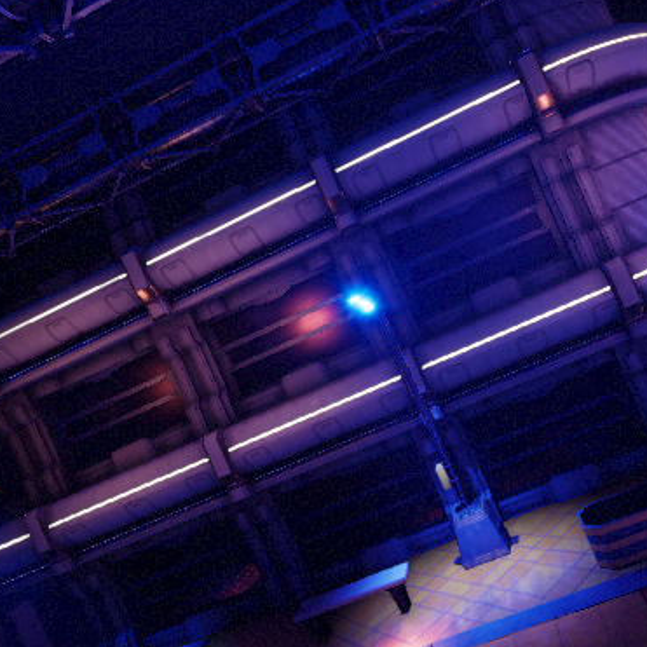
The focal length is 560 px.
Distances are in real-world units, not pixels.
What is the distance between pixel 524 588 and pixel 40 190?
11.8 metres

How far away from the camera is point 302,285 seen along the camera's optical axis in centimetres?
1401

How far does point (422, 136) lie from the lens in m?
11.7

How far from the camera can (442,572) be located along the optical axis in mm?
11794

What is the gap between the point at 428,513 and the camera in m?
13.5

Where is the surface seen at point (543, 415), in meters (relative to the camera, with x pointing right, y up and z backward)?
(5.25, -2.20, -12.59)

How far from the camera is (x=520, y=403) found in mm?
12717

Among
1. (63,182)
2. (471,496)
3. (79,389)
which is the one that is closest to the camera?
(63,182)

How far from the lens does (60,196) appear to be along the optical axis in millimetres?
11297

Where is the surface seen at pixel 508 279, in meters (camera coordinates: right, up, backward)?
(4.28, 0.99, -12.27)

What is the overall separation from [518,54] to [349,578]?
41.5ft

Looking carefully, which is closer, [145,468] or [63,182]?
[63,182]

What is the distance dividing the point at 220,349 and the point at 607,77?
1091cm

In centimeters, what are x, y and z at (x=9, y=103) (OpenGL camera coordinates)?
(-630, 451, -1263)

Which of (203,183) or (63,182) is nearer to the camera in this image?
(63,182)

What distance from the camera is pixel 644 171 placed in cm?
1181

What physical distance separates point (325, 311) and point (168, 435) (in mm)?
5141

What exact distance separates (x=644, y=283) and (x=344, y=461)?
8.02 m

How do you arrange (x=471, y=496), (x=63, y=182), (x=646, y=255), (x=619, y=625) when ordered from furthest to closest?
(x=471, y=496) → (x=63, y=182) → (x=646, y=255) → (x=619, y=625)

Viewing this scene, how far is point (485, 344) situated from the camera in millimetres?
11630

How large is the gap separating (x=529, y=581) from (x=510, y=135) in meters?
9.05

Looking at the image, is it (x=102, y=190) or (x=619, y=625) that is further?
(x=102, y=190)

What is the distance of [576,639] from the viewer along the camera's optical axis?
7.73 meters
